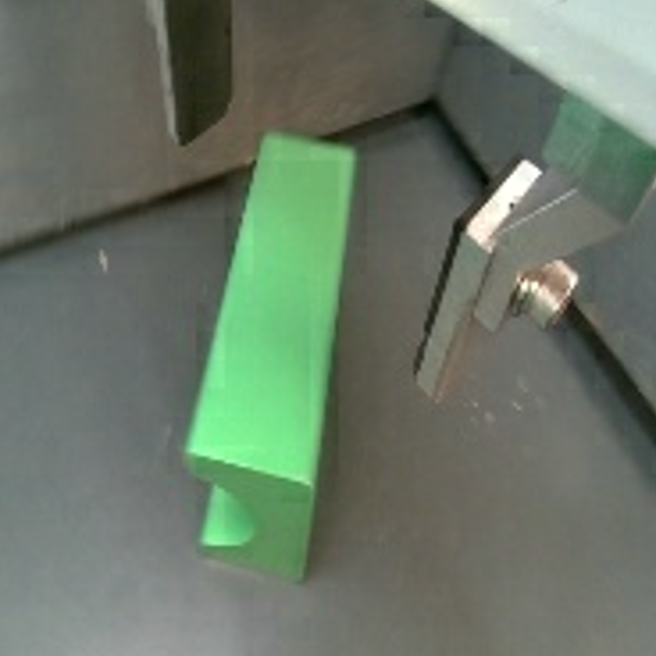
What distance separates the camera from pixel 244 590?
0.19 meters

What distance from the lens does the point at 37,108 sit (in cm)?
23.1

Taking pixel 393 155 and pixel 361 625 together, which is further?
pixel 393 155

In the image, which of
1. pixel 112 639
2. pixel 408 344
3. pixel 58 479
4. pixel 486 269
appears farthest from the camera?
pixel 408 344

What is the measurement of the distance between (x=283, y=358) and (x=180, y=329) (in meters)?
0.09

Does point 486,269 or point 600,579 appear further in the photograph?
point 600,579

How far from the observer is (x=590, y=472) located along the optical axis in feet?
0.73

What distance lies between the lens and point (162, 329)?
23.1cm

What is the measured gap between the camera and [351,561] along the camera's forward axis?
7.70 inches

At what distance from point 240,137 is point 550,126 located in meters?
0.14

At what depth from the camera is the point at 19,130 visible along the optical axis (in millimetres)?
229

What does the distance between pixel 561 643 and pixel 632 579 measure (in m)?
0.03

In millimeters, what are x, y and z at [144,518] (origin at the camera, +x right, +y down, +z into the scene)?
(-66, 51, 194)

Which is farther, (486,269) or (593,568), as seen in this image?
(593,568)

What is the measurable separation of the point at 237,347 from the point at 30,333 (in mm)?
117

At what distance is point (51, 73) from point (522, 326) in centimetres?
22.0

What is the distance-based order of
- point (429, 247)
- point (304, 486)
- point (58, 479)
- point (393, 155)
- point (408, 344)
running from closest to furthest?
point (304, 486) < point (58, 479) < point (408, 344) < point (429, 247) < point (393, 155)

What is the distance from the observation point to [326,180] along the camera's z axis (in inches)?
7.70

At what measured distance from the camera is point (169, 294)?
24.0cm

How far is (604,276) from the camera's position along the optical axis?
242 millimetres

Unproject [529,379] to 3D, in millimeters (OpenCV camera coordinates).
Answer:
(82, 16, 239)

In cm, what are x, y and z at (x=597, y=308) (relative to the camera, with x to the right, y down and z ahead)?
(11.1, -0.6, 24.2)

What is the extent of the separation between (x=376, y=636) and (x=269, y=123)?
7.06 inches
